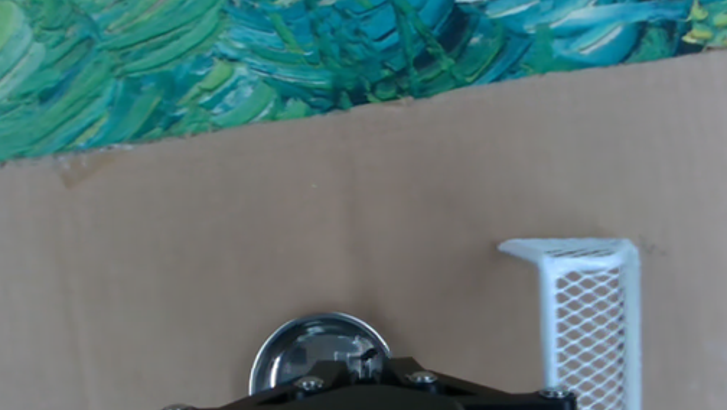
### When you look at this picture and think about how far things are from the camera, which would you say is nearer, point (305, 286) or point (551, 374)?
Point (551, 374)

### Tell me how far into the scene point (400, 186) sits, measured from the camera. Don't use digits.
Twenty-eight centimetres

### distance camera the goal located at (583, 319)
Don't use digits.
Twenty-eight centimetres

### For this image, determine the depth of point (417, 237). Don't use digits.
Twenty-eight centimetres

### Where along the depth axis is point (697, 186), counting from the camera? Don't use digits.
Twenty-nine centimetres

